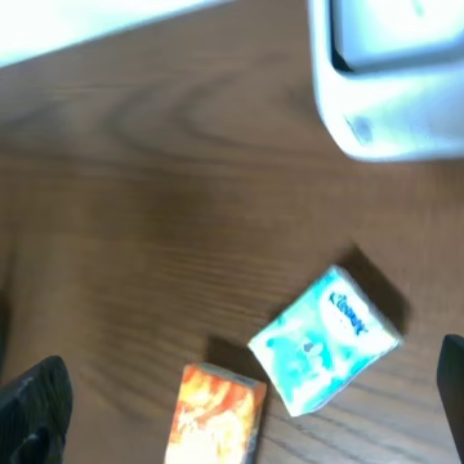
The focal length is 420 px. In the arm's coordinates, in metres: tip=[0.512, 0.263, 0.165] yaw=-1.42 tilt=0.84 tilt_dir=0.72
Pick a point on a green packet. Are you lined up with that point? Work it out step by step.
Green packet: pixel (329, 335)
Where the gripper would land, going straight down: (397, 356)
Gap right in the picture: about -0.028 m
Gap up in the picture: about 0.011 m
Picture right, in the arm's axes = (cos(yaw), sin(yaw)) = (cos(-1.42), sin(-1.42)) = (0.150, -0.989)
Picture up, in the arm's axes = (-sin(yaw), cos(yaw)) = (0.989, 0.150)
Move = gap right * picture right + gap up * picture up = -0.028 * (0.150, -0.989) + 0.011 * (0.989, 0.150) = (0.007, 0.029) m
Target = tip + move = (0.512, 0.263) + (0.007, 0.029) = (0.519, 0.292) m
Length of the move = sqrt(0.007^2 + 0.029^2) = 0.030 m
Lined up (within 0.02 m)? 0.030 >= 0.02, so no
